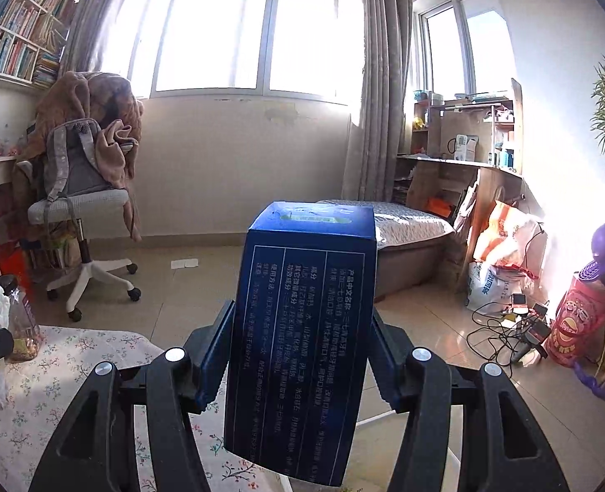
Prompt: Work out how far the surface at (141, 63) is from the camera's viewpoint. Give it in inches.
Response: 46.3in

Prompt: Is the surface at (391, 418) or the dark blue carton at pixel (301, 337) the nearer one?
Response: the dark blue carton at pixel (301, 337)

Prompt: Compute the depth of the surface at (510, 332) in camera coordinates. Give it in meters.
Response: 0.815m

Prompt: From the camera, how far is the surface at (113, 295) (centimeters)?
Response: 96.6cm

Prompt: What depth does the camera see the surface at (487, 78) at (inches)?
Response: 45.8in

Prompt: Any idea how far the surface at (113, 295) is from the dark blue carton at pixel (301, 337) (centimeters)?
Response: 126.8cm

